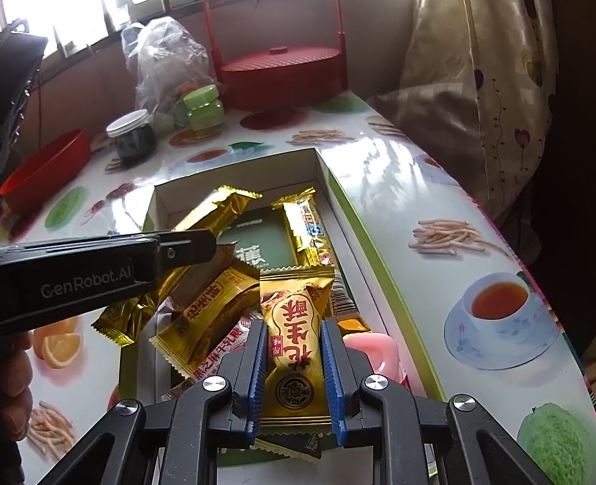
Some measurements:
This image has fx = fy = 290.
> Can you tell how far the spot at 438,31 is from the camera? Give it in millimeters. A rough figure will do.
roughly 484 millimeters
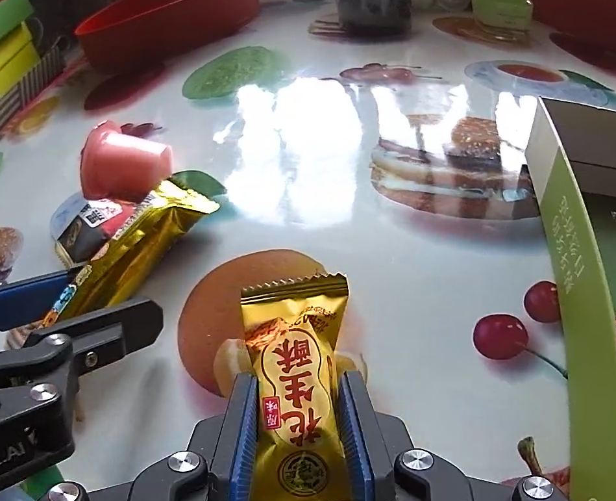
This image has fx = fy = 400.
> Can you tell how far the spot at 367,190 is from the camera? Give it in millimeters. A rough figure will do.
roughly 183 millimeters
